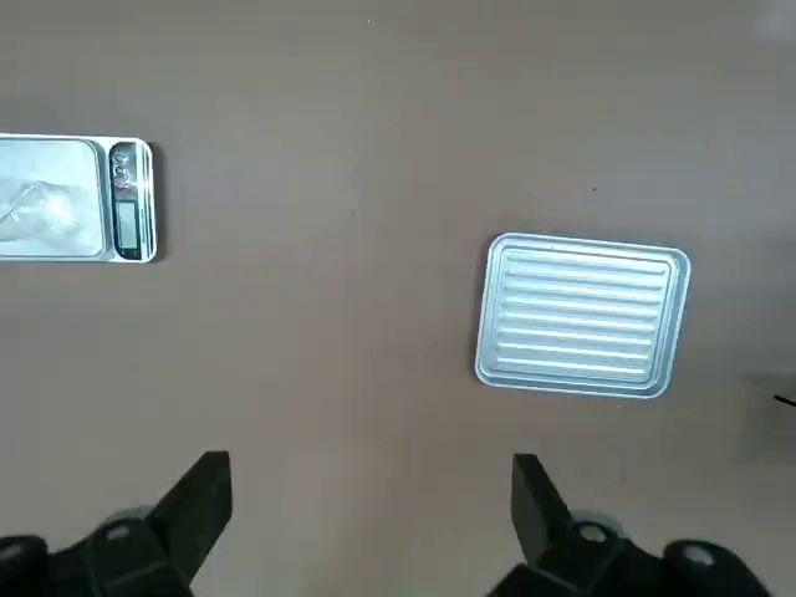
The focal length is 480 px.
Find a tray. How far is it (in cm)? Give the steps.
Location: (581, 316)
Edges: (482, 307), (680, 326)
Size in the image = √((680 − 482)² + (326 − 307)²) = 199 px
Physical size ≈ 25.7 cm
Distance from the camera = focal length × physical size / size in the image = 480 × 25.7 / 199 = 62.0 cm
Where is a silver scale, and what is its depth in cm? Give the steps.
Location: (76, 193)
Edges: (76, 260), (79, 137)
Size in the image = √((79 − 76)² + (260 − 137)²) = 123 px
Physical size ≈ 14.8 cm
Distance from the camera = focal length × physical size / size in the image = 480 × 14.8 / 123 = 57.8 cm
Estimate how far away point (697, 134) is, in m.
0.585
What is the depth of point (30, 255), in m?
0.594
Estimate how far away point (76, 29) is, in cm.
56.2
